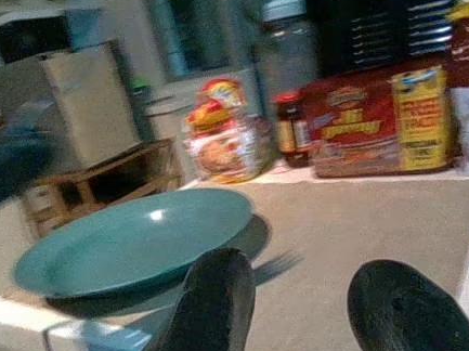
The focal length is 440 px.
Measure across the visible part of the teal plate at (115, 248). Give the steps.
Actual size ≈ 22.1 cm
Edges: (14, 274), (250, 215)
Apparent size = sqrt((250 - 14)^2 + (274 - 215)^2) = 243 px
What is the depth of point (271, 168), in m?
0.636
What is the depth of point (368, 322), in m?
0.090
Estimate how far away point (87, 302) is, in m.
0.366
